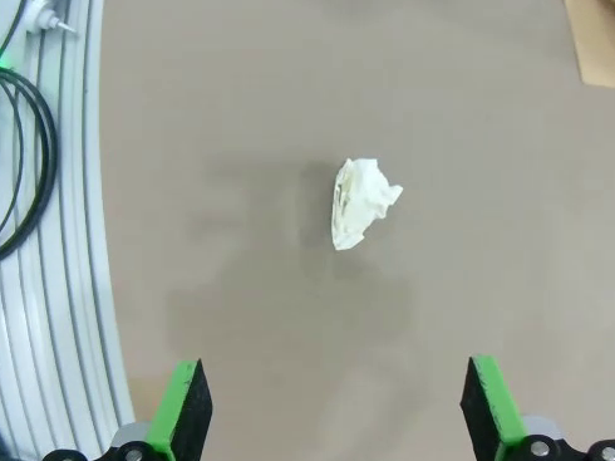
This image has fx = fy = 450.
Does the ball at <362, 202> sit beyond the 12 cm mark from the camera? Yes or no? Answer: Yes.
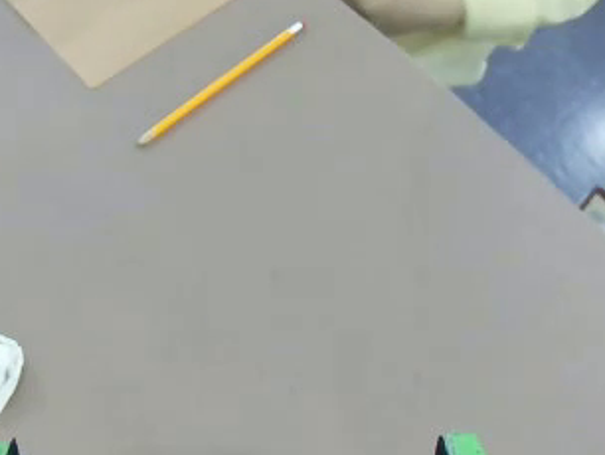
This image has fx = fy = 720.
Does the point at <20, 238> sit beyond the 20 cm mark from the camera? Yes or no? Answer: Yes.
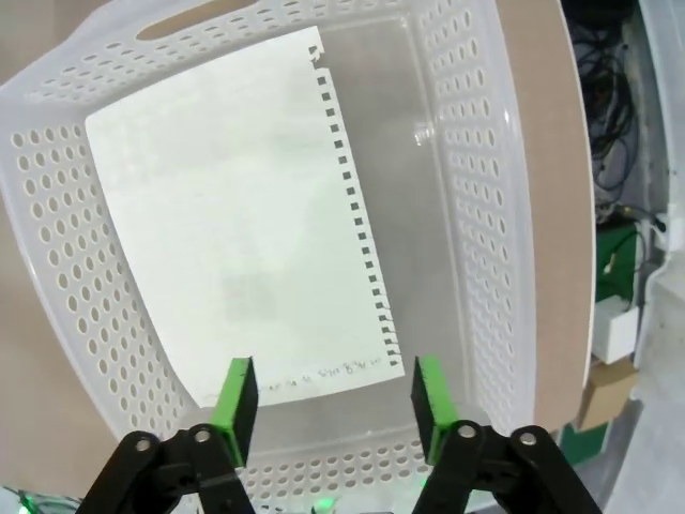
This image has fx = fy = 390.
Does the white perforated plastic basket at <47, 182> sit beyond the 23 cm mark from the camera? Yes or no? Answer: No.
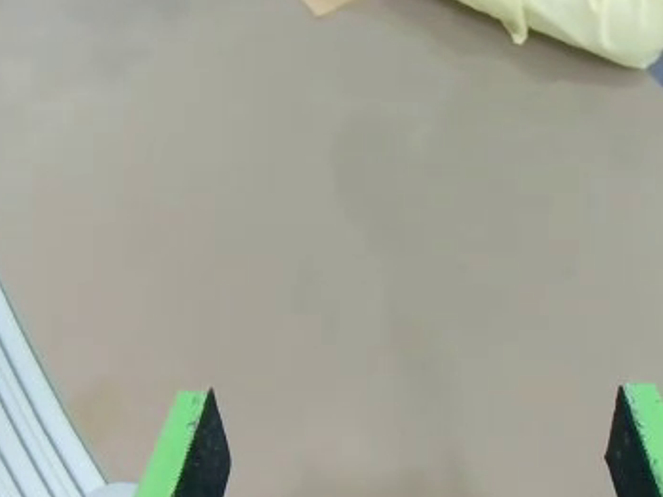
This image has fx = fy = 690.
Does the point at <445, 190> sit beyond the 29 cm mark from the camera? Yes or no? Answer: Yes.
